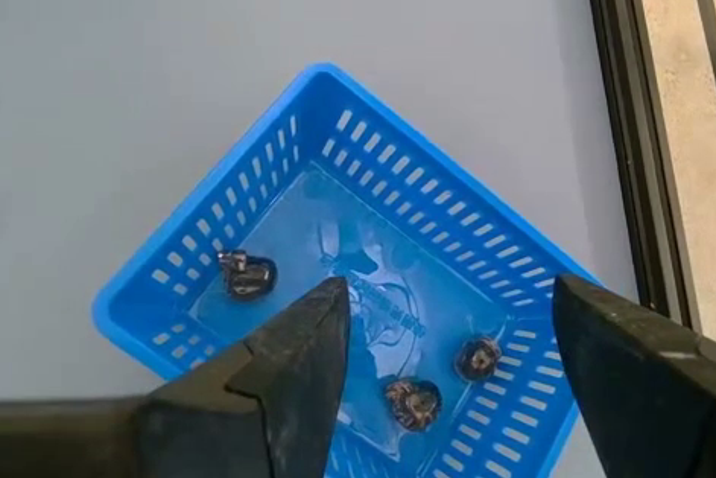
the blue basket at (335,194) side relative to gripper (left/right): Left
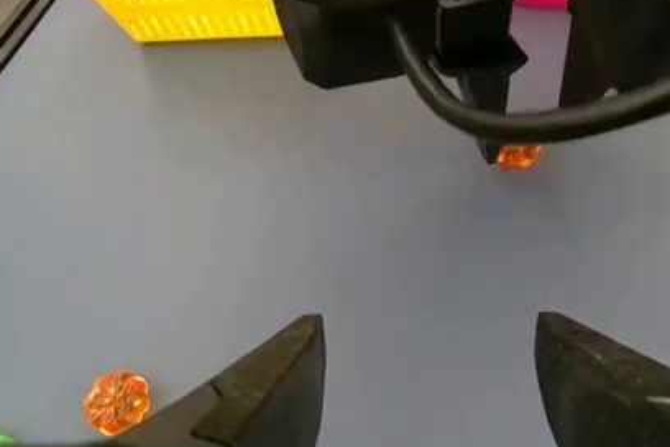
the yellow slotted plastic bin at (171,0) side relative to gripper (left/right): Left
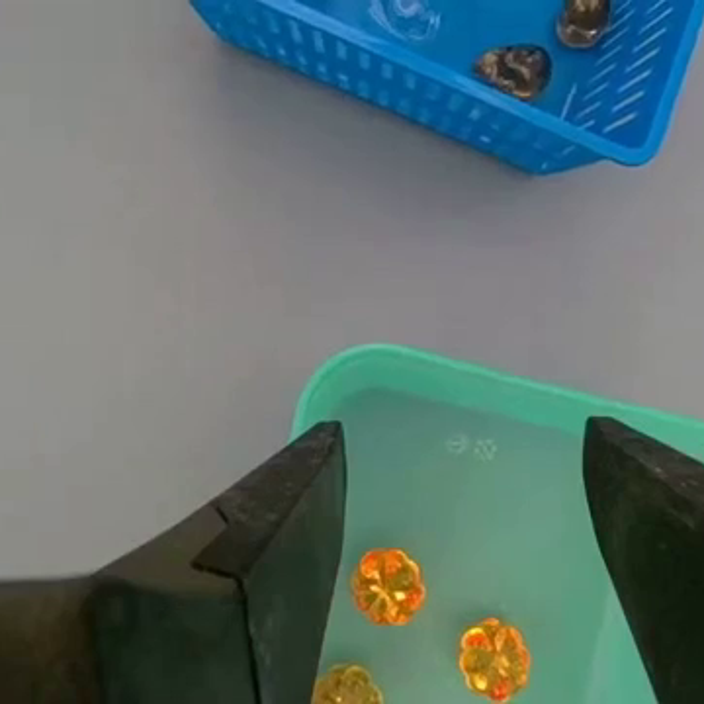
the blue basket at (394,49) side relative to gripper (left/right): Left
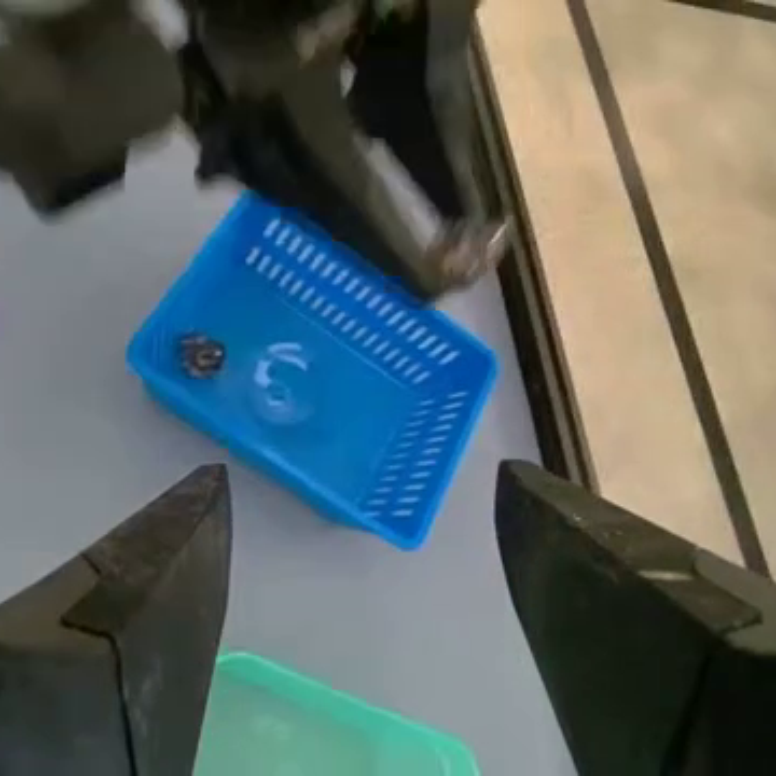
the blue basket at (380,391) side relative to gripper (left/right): Right
